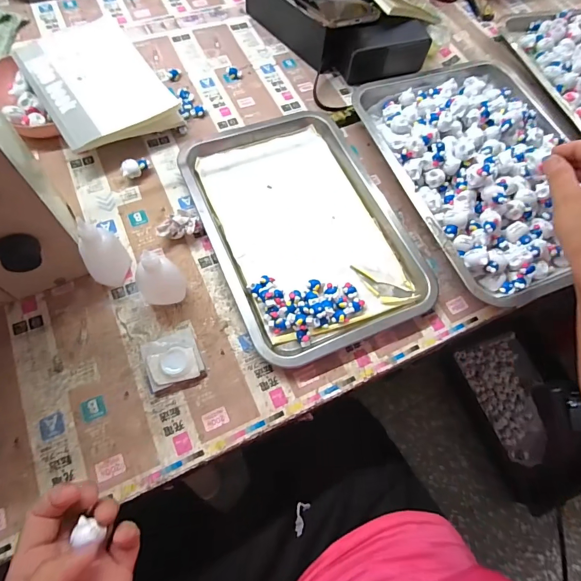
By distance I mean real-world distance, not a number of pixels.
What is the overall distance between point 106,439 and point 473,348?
1097 millimetres

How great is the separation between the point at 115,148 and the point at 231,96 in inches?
7.05

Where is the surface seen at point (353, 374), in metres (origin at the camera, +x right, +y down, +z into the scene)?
(0.064, 0.085, 0.383)

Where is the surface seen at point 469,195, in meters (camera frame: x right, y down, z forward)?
(0.212, -0.112, 0.443)

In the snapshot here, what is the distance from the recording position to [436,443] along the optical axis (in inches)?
42.52

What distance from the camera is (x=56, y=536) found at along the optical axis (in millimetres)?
264

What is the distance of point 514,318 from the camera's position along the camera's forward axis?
46.66 inches

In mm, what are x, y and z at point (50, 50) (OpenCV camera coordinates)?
(-318, -317, 495)

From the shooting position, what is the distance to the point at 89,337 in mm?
376

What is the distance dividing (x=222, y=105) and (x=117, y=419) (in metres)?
0.429

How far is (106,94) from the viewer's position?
46.5 centimetres

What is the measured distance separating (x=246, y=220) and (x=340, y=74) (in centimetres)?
31.3

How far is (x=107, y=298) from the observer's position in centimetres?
39.3

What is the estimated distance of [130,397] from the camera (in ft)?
1.164

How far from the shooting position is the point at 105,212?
1.445 feet

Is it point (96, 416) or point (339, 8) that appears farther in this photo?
point (339, 8)

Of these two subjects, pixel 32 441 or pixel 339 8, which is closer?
pixel 32 441

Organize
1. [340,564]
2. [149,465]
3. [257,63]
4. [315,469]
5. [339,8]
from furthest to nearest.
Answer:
[339,8] → [257,63] → [315,469] → [340,564] → [149,465]

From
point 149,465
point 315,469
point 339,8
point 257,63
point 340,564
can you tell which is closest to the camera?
point 149,465

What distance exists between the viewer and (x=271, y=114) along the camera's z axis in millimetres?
535

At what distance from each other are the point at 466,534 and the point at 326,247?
1.001 meters

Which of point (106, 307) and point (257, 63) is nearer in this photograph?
point (106, 307)

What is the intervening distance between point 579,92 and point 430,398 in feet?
2.739
